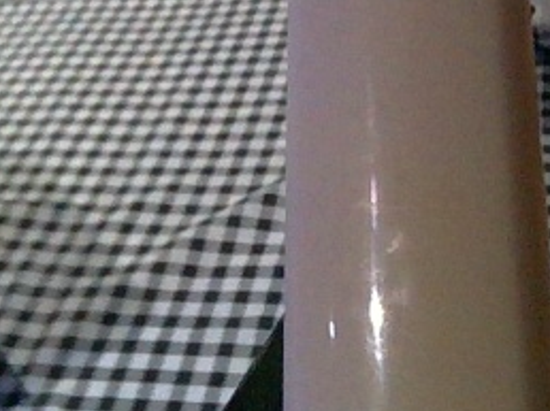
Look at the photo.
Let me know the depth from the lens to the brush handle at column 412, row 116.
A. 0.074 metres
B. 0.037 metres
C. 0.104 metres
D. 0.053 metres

A.

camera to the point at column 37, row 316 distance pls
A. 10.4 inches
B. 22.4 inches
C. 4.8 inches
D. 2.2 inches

B.

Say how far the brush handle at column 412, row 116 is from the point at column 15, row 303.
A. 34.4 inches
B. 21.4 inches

B.

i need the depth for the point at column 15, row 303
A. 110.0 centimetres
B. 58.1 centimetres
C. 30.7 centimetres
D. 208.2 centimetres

B.

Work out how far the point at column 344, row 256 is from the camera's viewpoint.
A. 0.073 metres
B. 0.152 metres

A.

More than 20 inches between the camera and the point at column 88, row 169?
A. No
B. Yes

B.

